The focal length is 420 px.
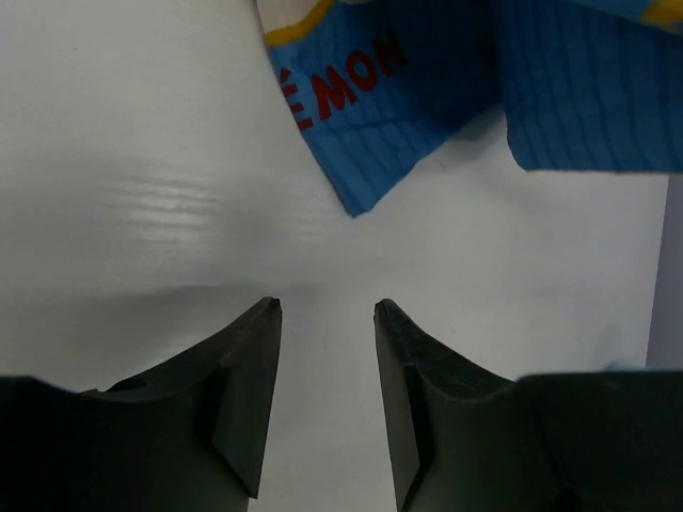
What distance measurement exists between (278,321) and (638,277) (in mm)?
508

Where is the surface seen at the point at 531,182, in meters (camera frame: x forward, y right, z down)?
(0.316, 0.143, -0.060)

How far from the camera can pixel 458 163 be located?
25.5cm

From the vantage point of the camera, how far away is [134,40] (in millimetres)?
140

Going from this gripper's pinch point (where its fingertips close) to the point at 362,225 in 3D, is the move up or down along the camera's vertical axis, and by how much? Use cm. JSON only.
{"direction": "up", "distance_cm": 3.5}

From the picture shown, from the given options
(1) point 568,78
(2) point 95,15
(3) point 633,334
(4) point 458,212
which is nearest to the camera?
(2) point 95,15

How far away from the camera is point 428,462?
0.251 ft

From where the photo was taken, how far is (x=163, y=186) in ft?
0.49

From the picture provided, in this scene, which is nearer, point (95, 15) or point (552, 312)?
point (95, 15)

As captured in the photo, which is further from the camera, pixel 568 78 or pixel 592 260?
pixel 592 260

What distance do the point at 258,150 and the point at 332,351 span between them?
10.0 cm

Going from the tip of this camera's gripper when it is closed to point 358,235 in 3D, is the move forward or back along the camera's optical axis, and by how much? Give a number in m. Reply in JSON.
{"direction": "forward", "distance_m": 0.061}

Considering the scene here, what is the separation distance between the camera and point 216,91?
0.16m

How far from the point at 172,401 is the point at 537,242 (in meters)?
0.32

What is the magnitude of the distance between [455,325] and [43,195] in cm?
22.6

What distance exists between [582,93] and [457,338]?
0.512ft

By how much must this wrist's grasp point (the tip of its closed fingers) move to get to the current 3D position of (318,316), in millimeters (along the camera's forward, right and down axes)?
(49, -6, 9)

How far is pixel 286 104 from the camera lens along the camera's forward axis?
0.588ft

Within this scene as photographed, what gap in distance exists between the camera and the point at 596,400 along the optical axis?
0.109 feet

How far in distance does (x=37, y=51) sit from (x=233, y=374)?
112 millimetres

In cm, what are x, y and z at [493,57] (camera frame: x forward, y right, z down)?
(25.7, 9.3, -12.7)

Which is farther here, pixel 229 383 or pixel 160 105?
pixel 160 105

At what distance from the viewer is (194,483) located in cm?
7.5

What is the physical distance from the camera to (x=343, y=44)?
193mm

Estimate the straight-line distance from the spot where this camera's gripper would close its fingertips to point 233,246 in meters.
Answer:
0.05

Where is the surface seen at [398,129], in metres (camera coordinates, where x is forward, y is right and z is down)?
(0.219, 0.028, -0.070)

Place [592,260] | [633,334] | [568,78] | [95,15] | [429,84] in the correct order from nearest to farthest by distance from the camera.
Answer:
[95,15] → [568,78] → [429,84] → [592,260] → [633,334]
